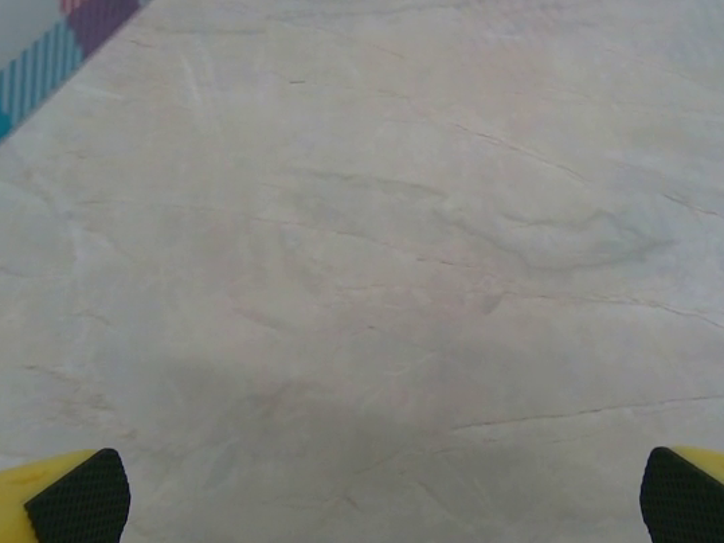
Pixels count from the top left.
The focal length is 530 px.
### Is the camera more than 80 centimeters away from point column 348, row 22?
no

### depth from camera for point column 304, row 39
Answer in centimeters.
32.9 centimeters from the camera.

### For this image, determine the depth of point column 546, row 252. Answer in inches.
8.5 inches.

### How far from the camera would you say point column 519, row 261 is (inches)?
About 8.4 inches.

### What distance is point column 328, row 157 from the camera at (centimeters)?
Roughly 25.8 centimeters from the viewpoint.

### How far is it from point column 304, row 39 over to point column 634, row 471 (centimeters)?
About 29.3 centimeters.

